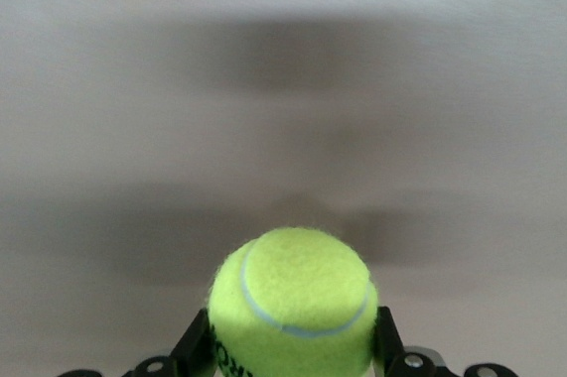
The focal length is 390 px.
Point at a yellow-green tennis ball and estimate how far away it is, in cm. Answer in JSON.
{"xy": [292, 304], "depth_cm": 12.4}
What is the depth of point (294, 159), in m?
0.199
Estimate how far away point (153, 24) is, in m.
0.179
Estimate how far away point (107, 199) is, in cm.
21.8
